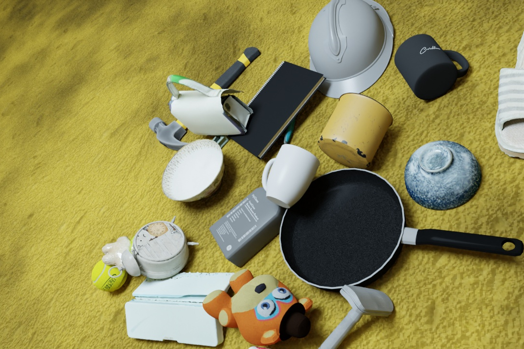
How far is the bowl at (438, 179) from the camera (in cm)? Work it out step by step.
Edges: (404, 175), (481, 175)
Real size ≈ 11.8 cm
Size in the image = 481 − 404 = 77 px
Focal length ≈ 450 px
Depth = focal length × real size ÷ size in the image = 450 × 11.8 ÷ 77 = 69.0 cm
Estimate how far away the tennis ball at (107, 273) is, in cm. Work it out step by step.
Edges: (92, 269), (124, 283)
Real size ≈ 6.9 cm
Size in the image = √((124 − 92)² + (283 − 269)²) = 35 px
Depth = focal length × real size ÷ size in the image = 450 × 6.9 ÷ 35 = 88.7 cm
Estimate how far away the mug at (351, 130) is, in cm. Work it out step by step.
Edges: (372, 98), (338, 162)
Real size ≈ 12.5 cm
Size in the image = √((372 − 338)² + (162 − 98)²) = 72 px
Depth = focal length × real size ÷ size in the image = 450 × 12.5 ÷ 72 = 78.1 cm
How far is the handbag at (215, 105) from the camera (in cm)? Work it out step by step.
Edges: (168, 88), (252, 110)
Real size ≈ 17.6 cm
Size in the image = √((252 − 168)² + (110 − 88)²) = 87 px
Depth = focal length × real size ÷ size in the image = 450 × 17.6 ÷ 87 = 91.0 cm
